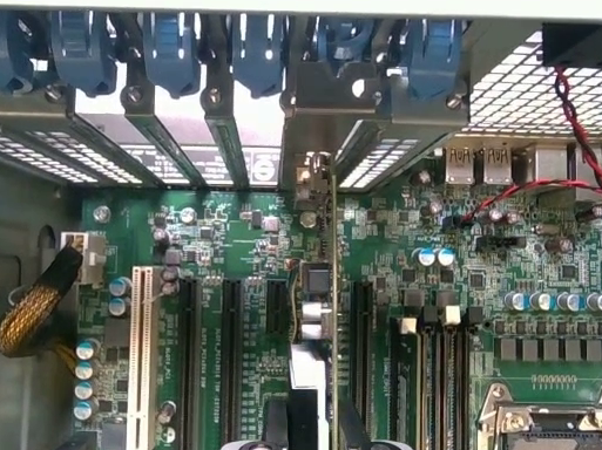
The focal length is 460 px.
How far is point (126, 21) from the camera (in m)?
0.106
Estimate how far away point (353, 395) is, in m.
0.219
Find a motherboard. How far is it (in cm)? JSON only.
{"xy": [218, 236], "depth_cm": 22.5}
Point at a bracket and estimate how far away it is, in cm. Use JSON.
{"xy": [338, 93], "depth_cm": 11.5}
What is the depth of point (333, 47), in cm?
11.1
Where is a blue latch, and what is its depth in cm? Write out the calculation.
Location: (173, 55)
Opposite edges: (144, 56), (193, 52)
Size in the image = sqrt((193 - 144)**2 + (56 - 52)**2) = 49 px
Actual size ~ 1.1 cm
Depth = focal length * actual size / size in the image = 460 * 1.1 / 49 = 10.3 cm
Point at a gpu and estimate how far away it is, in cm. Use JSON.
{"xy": [311, 318], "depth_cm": 15.1}
